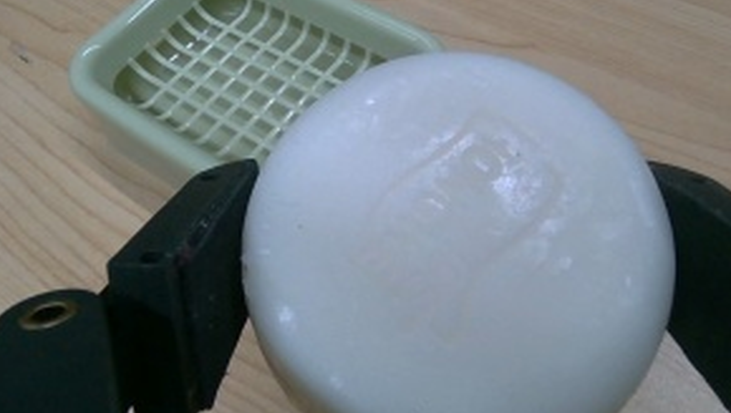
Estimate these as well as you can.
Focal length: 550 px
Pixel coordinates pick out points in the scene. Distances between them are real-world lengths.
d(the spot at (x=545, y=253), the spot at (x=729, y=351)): 0.028 meters.
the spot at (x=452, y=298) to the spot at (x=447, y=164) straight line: 0.018 meters.
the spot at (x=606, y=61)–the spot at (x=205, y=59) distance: 0.157 meters.
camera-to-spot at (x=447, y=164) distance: 0.075 meters.
